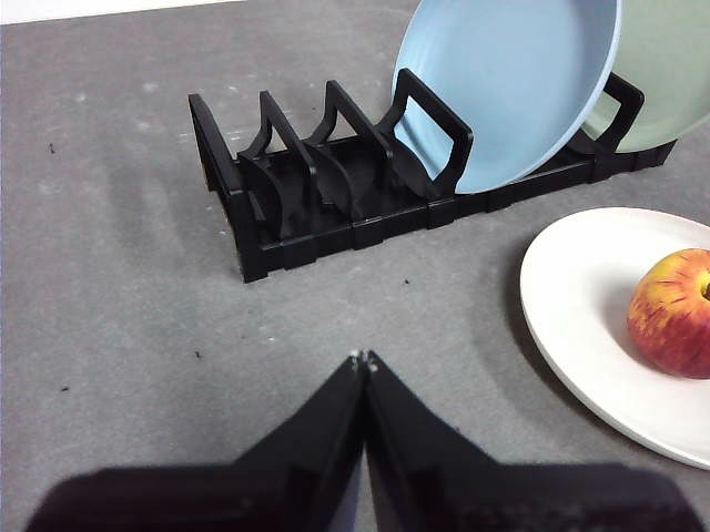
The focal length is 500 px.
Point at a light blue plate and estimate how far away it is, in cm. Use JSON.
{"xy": [521, 67], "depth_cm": 38.0}
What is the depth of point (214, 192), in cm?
41.3
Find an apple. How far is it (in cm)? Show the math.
Position in the image: (669, 309)
Edge pixels: (668, 255), (668, 372)
Apparent size = 372 - 255 = 117 px
Physical size ≈ 6.9 cm
Distance = focal length · physical size / apparent size = 500 · 6.9 / 117 = 29.5 cm
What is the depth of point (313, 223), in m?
0.363
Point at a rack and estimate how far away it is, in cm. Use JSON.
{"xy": [274, 213], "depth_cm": 36.8}
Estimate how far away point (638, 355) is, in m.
0.318
